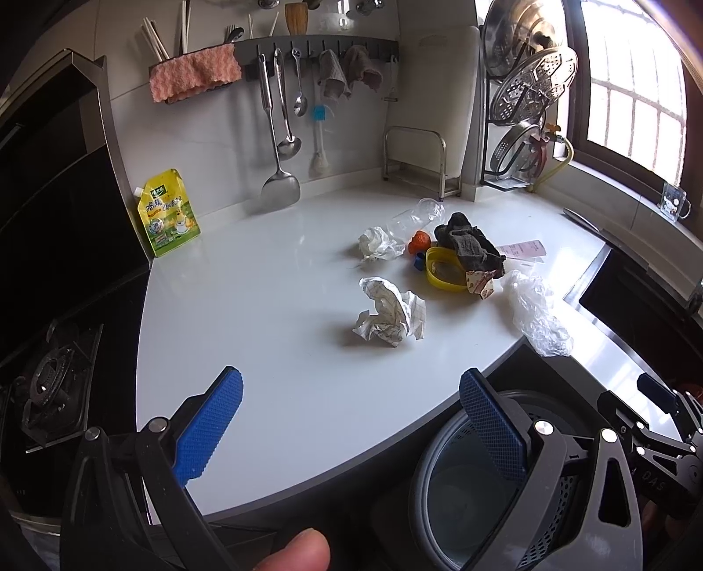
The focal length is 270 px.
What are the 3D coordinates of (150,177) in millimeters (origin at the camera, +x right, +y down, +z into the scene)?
(-452, -263, 438)

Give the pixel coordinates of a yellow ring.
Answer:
(440, 276)

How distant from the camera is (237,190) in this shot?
22.59 inches

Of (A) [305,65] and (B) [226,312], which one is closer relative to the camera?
(B) [226,312]

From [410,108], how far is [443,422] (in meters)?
0.694

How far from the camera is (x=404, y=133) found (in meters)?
0.599

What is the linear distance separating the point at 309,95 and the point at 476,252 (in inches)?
20.61

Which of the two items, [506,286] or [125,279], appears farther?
[125,279]

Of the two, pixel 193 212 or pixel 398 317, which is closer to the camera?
pixel 398 317

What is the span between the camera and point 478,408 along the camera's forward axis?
91mm

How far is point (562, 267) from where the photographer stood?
0.382m

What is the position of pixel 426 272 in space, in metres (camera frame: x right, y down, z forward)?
(0.111, -0.032, 0.387)

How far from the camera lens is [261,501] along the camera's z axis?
0.171 metres

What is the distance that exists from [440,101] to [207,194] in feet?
1.941

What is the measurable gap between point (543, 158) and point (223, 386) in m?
0.725

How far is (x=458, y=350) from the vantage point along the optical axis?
0.277m

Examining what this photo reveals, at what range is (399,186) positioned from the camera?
2.293 ft

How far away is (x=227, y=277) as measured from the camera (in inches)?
16.31
